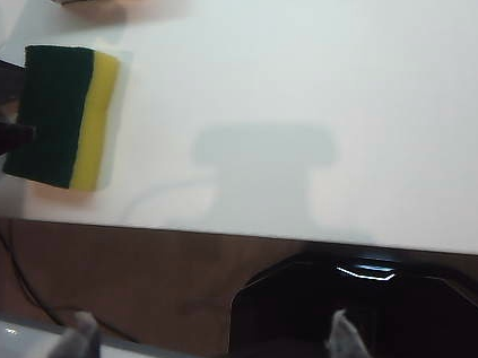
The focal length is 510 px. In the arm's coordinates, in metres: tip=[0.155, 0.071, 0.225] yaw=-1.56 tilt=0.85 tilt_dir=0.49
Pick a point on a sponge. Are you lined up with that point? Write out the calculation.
Sponge: at (69, 80)
Where the gripper would land if lowered straight down: (434, 259)
Offset right in the picture: about -0.249 m
Offset up in the picture: about 0.116 m
Picture right, in the arm's axes = (cos(yaw), sin(yaw)) = (cos(-1.56), sin(-1.56)) = (0.011, -1.000)
Picture up, in the arm's axes = (-sin(yaw), cos(yaw)) = (1.000, 0.011)
Move = offset right * picture right + offset up * picture up = -0.249 * (0.011, -1.000) + 0.116 * (1.000, 0.011) = (0.113, 0.250) m
Target = tip + move = (0.155, 0.071) + (0.113, 0.250) = (0.268, 0.321) m
Distance to move = sqrt(0.113^2 + 0.250^2) = 0.274 m
Lined up (within 0.02 m)? 0.274 >= 0.02, so no
